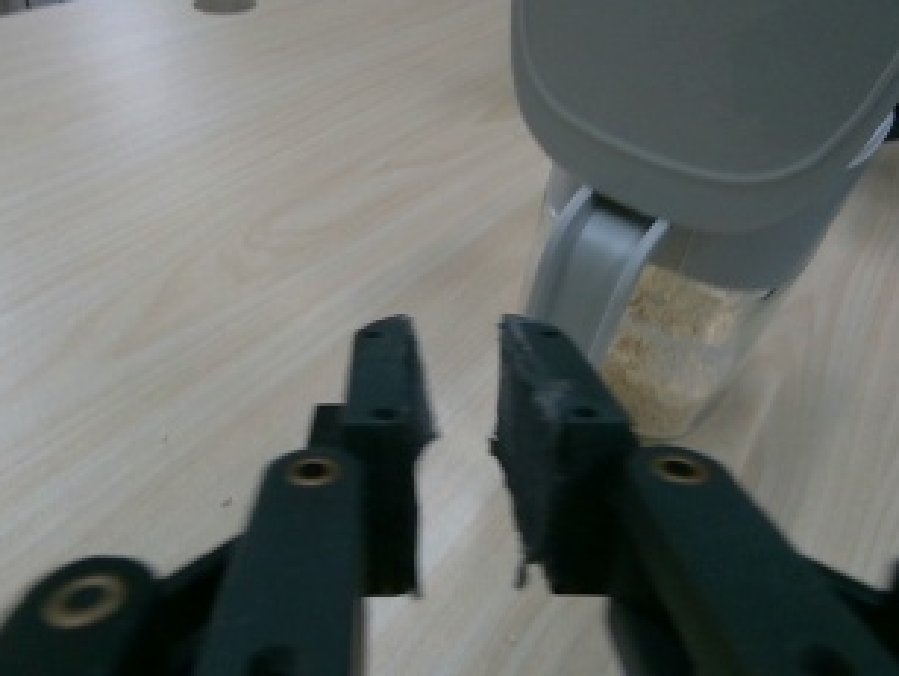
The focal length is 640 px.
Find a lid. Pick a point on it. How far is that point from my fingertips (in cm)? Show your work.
Where the fingertips would meet: at (460, 366), depth ≈ 11.4 cm
Lid: at (715, 80), depth ≈ 11.8 cm
Forward = object depth - fingertip depth = 11.8 - 11.4 = 0.4 cm
Right of the fingertips ≈ 4.8 cm
Down from the fingertips ≈ -5.3 cm
Total distance = √(forward² + right² + down²) = √(0.4² + 4.8² + (-5.3)²) = 7.2 cm
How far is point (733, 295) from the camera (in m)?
0.167
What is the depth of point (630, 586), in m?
0.073
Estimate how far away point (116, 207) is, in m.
0.287
